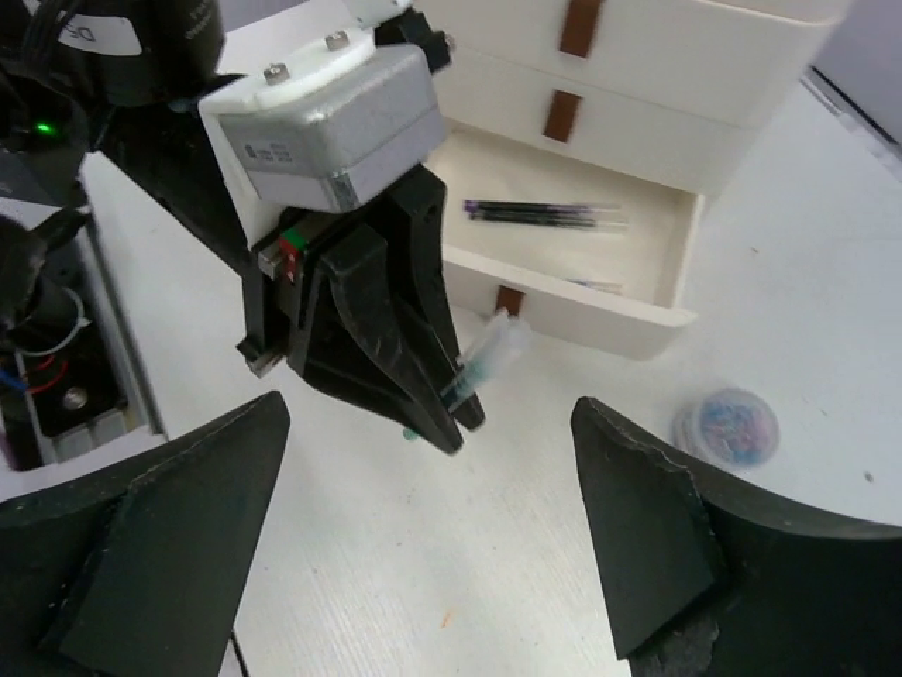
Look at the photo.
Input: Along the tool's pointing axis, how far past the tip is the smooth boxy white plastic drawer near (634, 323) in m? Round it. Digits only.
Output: 0.19
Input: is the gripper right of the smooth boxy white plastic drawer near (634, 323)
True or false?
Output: false
